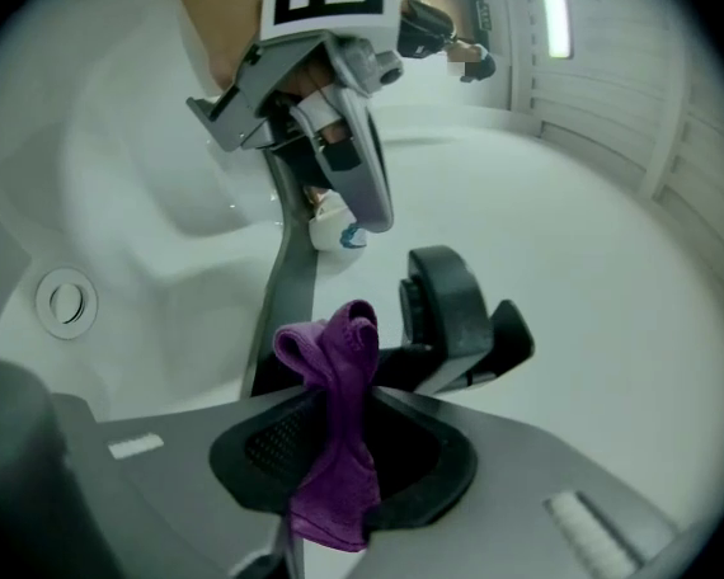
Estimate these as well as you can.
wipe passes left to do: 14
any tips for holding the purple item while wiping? Grip it firmly at the bunched middle.
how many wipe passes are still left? There are 14 wipe passes left.
distance pixel (314, 205) and the point near (450, 310) 32.8 centimeters
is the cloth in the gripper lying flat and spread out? No, it's bunched up.
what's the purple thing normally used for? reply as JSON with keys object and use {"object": "purple cloth", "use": "wiping and cleaning surfaces"}
From pixel (200, 170), how far is pixel (330, 285)? 24.2 centimeters
